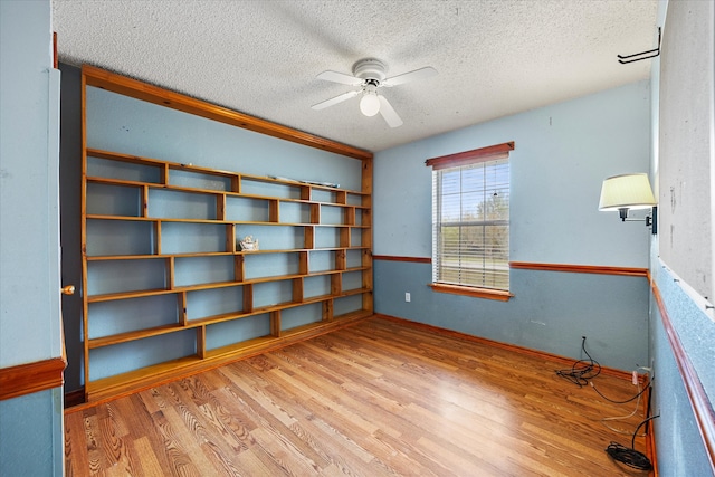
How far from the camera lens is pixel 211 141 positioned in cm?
314

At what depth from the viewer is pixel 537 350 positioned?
311cm

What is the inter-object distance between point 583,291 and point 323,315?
2995 millimetres

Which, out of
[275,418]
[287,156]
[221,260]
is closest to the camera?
[275,418]

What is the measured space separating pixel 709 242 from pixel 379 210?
167 inches

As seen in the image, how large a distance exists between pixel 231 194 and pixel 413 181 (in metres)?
2.39

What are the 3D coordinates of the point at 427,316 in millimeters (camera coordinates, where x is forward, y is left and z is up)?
(4047, -940, -1053)

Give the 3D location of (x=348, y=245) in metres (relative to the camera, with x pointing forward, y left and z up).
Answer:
(4.41, 0.14, -0.10)

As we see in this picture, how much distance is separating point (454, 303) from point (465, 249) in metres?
0.69

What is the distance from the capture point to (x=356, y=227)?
4523 mm

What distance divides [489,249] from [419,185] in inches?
49.9

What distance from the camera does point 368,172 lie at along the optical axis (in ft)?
15.5

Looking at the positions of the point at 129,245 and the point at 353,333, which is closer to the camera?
the point at 129,245

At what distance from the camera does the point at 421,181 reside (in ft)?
13.5

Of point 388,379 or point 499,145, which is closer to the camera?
point 388,379

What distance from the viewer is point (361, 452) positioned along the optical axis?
1.76 meters

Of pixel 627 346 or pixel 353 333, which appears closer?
pixel 627 346

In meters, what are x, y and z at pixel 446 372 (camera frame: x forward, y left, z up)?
(2.76, -0.82, -1.23)

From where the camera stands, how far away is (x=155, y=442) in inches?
72.6

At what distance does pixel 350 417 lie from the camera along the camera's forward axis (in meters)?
2.10

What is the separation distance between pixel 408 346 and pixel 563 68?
2973mm

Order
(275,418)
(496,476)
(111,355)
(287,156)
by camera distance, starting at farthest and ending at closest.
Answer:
(287,156)
(111,355)
(275,418)
(496,476)

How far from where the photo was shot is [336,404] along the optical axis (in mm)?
2252
